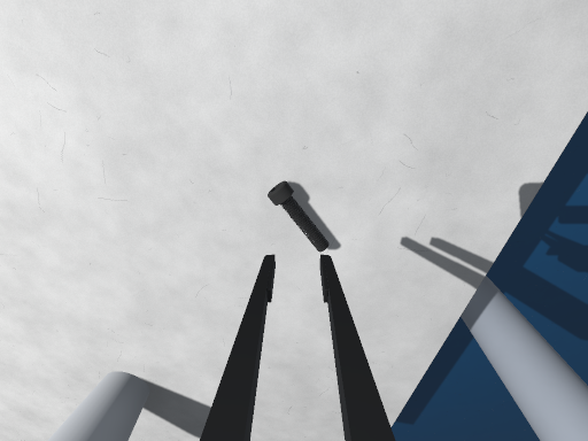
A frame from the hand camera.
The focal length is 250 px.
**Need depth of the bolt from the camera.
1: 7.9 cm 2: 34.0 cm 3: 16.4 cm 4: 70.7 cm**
3

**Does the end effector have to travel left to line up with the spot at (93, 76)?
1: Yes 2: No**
1

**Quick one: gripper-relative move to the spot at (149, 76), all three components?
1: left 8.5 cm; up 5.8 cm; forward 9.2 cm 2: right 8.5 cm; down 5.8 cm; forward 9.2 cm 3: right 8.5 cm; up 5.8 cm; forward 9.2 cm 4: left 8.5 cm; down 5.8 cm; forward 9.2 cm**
1

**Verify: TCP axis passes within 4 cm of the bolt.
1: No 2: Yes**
2

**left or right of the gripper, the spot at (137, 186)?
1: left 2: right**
1

